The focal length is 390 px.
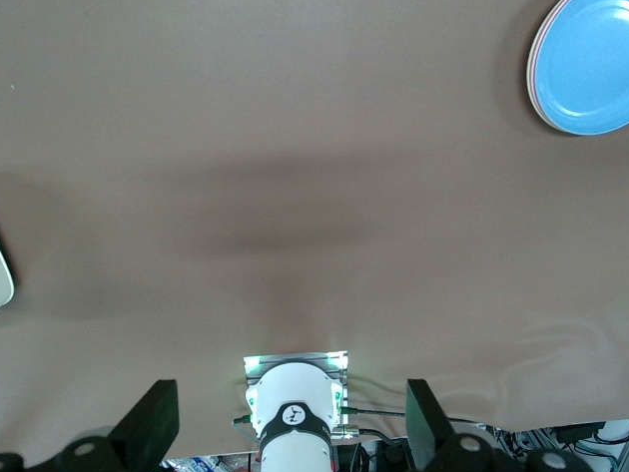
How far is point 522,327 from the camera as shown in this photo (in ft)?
2.40

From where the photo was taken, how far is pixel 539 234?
64.7 cm

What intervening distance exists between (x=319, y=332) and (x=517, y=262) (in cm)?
36.9

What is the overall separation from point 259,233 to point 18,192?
1.143 feet

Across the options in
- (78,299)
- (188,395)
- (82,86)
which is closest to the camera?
(82,86)

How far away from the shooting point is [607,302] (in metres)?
0.72

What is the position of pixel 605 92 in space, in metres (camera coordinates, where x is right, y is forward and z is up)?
(0.416, 0.549, 0.206)

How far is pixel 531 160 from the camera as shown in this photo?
0.59m

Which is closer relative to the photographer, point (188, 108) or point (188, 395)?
point (188, 108)

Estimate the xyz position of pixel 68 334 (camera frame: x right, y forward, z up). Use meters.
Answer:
(-0.425, 0.664, -0.171)

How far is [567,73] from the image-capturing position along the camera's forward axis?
53.4 cm

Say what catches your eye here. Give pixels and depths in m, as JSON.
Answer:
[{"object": "blue plate", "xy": [588, 64], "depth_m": 0.531}]

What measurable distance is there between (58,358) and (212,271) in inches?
13.17

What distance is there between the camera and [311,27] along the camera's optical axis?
496 mm

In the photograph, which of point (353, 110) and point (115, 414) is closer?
point (353, 110)

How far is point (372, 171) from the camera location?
0.58 meters

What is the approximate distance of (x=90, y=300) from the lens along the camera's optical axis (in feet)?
2.10

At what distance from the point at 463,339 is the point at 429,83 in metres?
0.47
